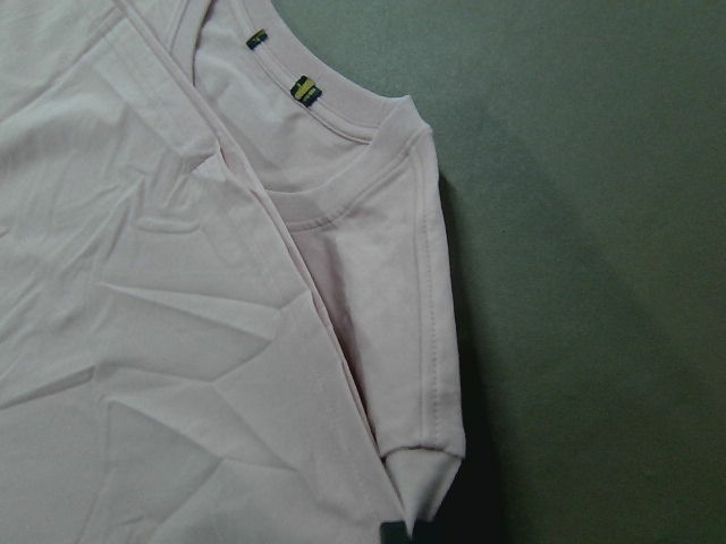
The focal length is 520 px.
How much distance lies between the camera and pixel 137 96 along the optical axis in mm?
314

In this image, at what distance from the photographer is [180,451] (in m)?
0.253

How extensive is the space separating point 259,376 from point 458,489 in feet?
0.340

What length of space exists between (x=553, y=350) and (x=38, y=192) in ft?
1.012

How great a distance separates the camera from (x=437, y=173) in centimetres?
24.2

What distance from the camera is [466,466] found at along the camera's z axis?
215mm

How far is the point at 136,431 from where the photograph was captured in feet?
0.863

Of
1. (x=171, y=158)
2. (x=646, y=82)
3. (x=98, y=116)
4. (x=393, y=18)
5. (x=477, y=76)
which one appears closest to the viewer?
(x=646, y=82)

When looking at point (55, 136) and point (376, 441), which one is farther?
point (55, 136)

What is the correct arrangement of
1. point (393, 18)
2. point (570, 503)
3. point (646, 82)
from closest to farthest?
point (570, 503) → point (646, 82) → point (393, 18)

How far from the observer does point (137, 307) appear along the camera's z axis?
0.281 metres

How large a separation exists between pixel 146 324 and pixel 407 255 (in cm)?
14.5

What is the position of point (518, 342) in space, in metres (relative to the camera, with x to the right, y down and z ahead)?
(0.065, 0.030, 0.220)

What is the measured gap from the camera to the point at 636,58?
0.231m

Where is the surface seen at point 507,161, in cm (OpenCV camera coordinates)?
(6.5, -5.0, 23.8)

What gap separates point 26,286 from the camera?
308mm

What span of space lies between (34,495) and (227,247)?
6.53 inches

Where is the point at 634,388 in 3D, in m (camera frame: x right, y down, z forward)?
(0.105, 0.046, 0.203)

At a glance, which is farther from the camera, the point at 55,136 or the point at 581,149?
the point at 55,136

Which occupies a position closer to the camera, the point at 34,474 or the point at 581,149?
the point at 581,149

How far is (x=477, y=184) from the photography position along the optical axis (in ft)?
0.789

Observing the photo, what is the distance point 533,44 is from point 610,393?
0.161m

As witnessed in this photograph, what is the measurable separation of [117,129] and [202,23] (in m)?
0.081
